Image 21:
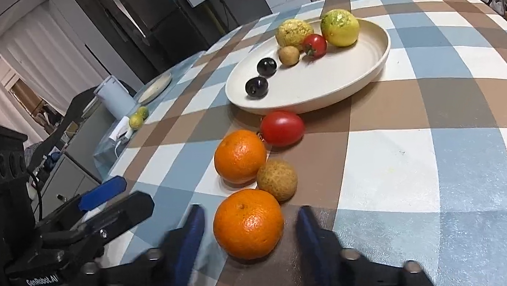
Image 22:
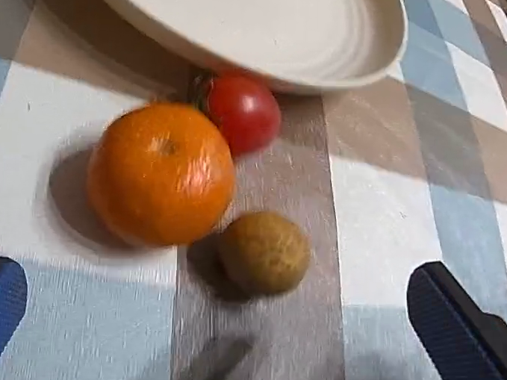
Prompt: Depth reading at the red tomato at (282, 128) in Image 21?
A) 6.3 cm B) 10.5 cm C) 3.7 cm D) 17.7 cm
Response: D) 17.7 cm

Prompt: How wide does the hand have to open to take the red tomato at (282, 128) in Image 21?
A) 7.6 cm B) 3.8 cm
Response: B) 3.8 cm

